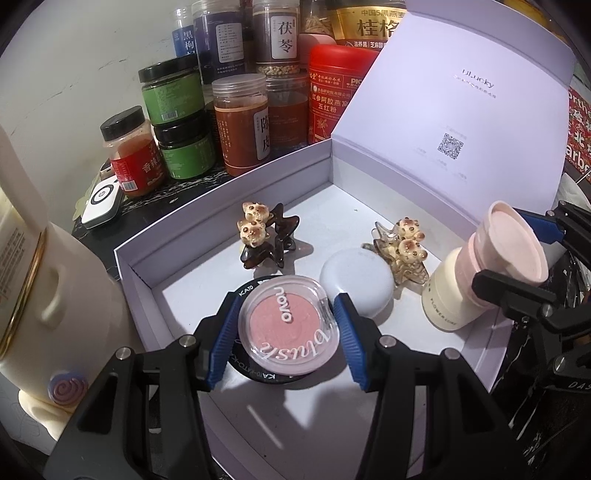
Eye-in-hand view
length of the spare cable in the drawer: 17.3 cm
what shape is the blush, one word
Round
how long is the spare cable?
17.3 cm
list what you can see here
An open box with hair clips, a blush and a white round case, plus jars, a cream-coloured jug, a pink-and-cream cup or bottle and black gripper arms.
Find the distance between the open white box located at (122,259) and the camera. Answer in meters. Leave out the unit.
0.130
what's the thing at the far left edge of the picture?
It's a cream-coloured jug-like container with a gold band.
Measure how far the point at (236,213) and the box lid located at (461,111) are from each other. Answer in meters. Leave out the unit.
0.225
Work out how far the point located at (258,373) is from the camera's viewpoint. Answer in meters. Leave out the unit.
0.101
